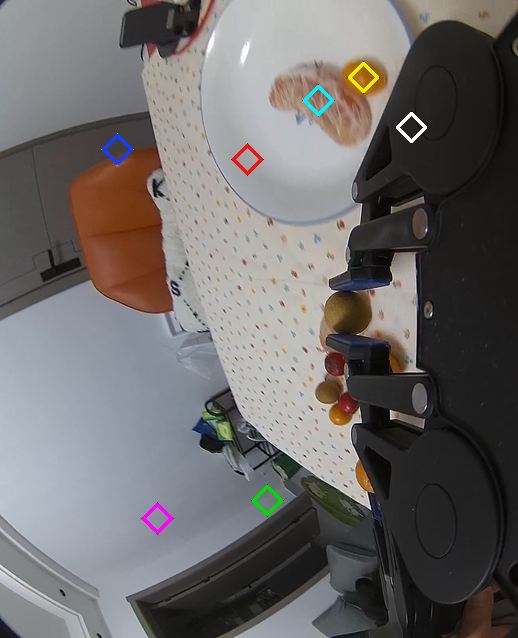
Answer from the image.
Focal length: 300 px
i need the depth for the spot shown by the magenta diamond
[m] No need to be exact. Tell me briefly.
1.8 m or so.
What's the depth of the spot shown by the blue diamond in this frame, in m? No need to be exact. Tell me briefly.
1.4 m.
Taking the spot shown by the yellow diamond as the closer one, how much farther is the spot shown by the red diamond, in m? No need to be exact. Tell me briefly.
Around 0.1 m, I think.
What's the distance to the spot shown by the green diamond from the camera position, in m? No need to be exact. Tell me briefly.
Maybe 2.4 m.
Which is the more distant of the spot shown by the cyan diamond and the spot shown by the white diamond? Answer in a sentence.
The more distant is the spot shown by the cyan diamond.
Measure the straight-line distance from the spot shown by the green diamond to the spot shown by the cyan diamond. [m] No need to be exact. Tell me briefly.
Straight line: 3.0 m.
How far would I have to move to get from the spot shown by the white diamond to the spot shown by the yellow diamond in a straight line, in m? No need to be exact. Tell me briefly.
approx 0.1 m
